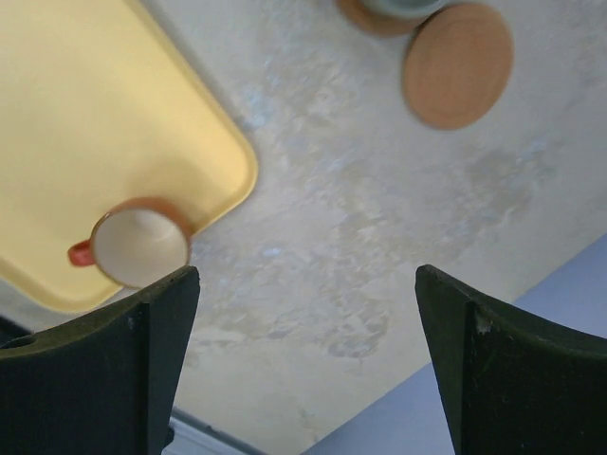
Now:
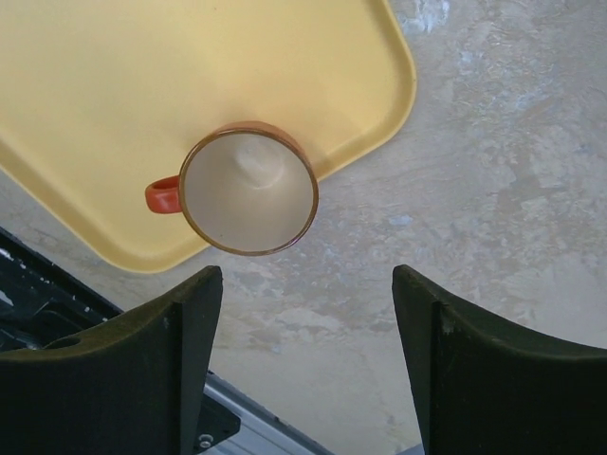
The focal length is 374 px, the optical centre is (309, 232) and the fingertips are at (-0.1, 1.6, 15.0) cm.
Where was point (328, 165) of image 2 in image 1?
[208, 218]
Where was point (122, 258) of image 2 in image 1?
[56, 303]
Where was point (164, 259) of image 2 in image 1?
[89, 301]
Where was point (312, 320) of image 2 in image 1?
[220, 336]
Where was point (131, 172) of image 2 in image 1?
[55, 239]
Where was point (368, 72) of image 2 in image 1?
[224, 153]
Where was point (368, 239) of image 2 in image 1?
[250, 268]
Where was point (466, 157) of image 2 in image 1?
[308, 204]
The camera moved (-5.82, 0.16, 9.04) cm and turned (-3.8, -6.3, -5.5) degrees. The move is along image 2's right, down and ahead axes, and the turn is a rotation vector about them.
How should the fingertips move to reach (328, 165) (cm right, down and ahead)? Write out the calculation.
Match in image 1: (208, 218)
Lens distortion: small
With the camera's turn undone = (208, 218) rotated by (3.8, 6.3, 5.5) degrees = (253, 186)
Disparity in x = 253 - 328 = -75 px
Pixels from centre = 253 - 309 = -56 px
Depth = (focal length * move right - pixels from centre * move ahead) / disparity = (374 * (-5.82) - (-56) * 9.04) / (-75) = (-2176.68 - (-506.24)) / (-75) = -1670.44 / (-75) = 22.3 cm
Right of the camera = (x - centre x) * depth / focal length = (328 - 309) * 22.3 / 374 = 1.1 cm
Down from the camera = (y - centre y) * depth / focal length = (165 - 232) * 22.3 / 374 = -4.0 cm
Offset = (right, down, depth) - fingertips = (1.1, -4.0, 22.3) - (-0.1, 1.6, 15.0) = (1.2, -5.6, 7.3) cm
Is that point where the fingertips would close? no
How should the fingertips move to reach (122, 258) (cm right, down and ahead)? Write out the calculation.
Match in image 1: (56, 303)
Lens distortion: small, but the point shifts too little to triangulate reliably
Depth by eye ~ 24.6 cm
Right of the camera = (x - centre x) * depth / focal length = (122 - 309) * 24.6 / 374 = -12.3 cm
Down from the camera = (y - centre y) * depth / focal length = (258 - 232) * 24.6 / 374 = 1.7 cm
Offset = (right, down, depth) - fingertips = (-12.3, 1.7, 24.6) - (-0.1, 1.6, 15.0) = (-12.2, 0.1, 9.6) cm
Is that point where the fingertips would close? no
